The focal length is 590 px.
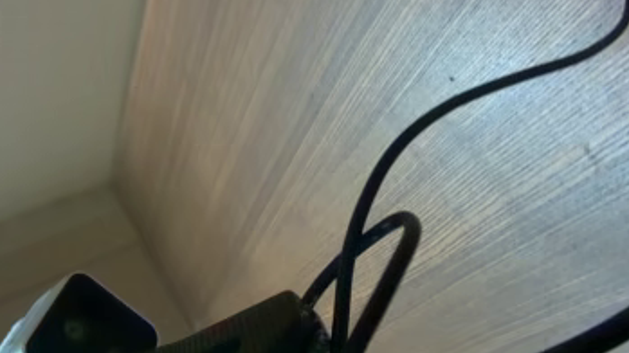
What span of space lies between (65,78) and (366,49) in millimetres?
416

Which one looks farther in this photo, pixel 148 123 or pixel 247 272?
pixel 148 123

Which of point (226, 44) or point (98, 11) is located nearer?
point (226, 44)

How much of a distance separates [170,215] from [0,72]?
0.286 meters

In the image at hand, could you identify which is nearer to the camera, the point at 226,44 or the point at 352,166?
the point at 352,166

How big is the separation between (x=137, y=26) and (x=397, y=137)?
389 millimetres

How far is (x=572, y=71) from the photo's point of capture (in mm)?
283

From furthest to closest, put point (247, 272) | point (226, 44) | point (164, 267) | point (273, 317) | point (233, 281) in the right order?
1. point (164, 267)
2. point (233, 281)
3. point (247, 272)
4. point (226, 44)
5. point (273, 317)

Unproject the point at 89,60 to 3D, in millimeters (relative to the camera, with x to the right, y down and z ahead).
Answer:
(-253, -131, 652)

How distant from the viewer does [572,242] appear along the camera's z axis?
319 millimetres

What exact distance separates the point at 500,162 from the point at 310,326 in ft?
0.795

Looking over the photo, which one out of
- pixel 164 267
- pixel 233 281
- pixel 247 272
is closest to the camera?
pixel 247 272

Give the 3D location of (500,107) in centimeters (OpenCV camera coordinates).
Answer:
(10.2, -3.8, 32.3)

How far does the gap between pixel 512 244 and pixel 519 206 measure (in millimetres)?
28

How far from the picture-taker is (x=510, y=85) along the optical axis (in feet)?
1.028

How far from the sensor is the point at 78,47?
0.622m

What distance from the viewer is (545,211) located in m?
0.326

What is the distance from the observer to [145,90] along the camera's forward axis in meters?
0.694

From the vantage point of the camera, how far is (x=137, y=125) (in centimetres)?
76.0

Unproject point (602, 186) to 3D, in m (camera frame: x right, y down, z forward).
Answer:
(0.145, 0.005, 0.294)

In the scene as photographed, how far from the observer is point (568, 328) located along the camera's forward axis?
34.3cm

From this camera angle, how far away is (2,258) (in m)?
0.843

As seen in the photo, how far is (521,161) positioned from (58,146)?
2.094ft
